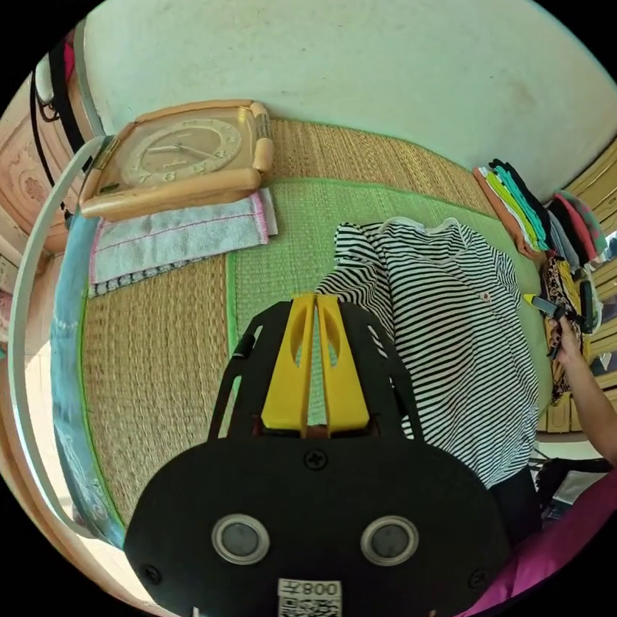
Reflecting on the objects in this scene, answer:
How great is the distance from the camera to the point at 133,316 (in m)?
0.257

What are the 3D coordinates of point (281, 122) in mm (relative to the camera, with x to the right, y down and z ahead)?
(-82, -513, 431)

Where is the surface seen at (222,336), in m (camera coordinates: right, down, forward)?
(-0.123, 0.040, 0.282)

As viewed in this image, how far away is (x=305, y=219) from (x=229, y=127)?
31.4 cm

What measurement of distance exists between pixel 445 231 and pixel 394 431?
54.9 centimetres

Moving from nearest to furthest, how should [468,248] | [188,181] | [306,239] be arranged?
[188,181] < [306,239] < [468,248]

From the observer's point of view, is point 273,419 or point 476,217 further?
point 476,217

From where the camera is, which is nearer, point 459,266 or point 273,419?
point 273,419

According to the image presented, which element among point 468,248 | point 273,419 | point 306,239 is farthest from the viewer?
point 468,248

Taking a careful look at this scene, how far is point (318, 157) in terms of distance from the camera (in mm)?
419

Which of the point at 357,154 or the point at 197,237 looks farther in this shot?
the point at 357,154

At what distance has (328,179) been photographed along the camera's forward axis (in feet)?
1.298

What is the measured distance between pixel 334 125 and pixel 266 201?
408 mm

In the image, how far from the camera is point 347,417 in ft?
0.207

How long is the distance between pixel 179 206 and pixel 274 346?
0.352 meters

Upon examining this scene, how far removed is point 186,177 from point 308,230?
0.807ft

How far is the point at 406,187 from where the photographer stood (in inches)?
18.13

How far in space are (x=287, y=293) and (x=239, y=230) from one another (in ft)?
0.415

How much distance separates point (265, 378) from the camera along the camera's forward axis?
0.076 metres

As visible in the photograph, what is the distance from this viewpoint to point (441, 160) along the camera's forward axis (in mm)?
568

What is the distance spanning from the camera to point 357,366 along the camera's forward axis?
79 millimetres

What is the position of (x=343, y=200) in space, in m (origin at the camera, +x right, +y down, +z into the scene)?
(0.071, -0.227, 0.393)

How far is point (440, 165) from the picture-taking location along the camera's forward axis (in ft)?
1.811
